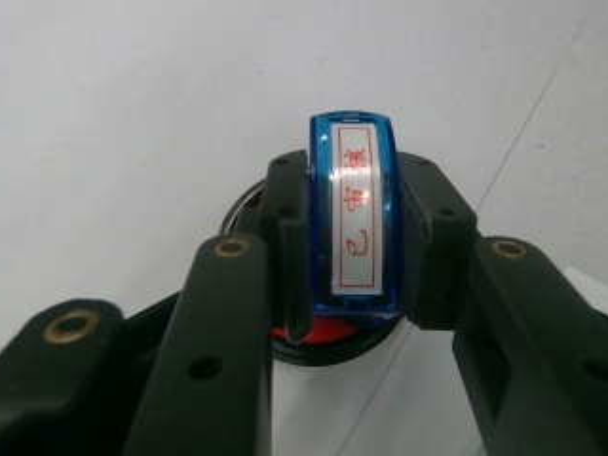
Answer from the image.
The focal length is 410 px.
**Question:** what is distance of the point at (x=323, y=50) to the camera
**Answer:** The camera is 17.7 centimetres from the point at (x=323, y=50).

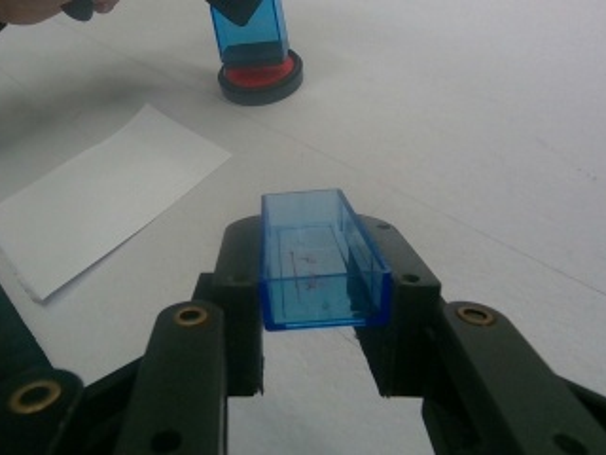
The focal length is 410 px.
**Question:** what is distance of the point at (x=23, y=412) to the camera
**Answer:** The camera is 5.1 centimetres from the point at (x=23, y=412).

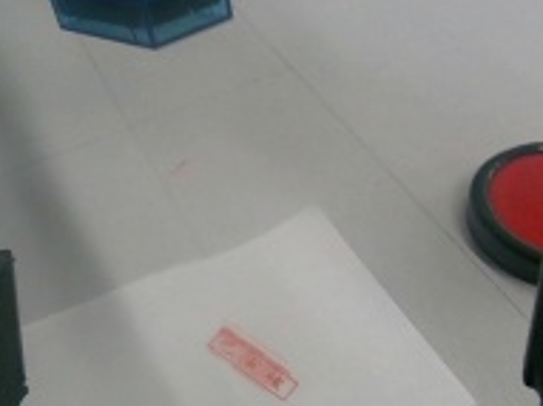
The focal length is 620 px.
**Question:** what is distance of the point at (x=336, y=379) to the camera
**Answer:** The camera is 21.4 centimetres from the point at (x=336, y=379).

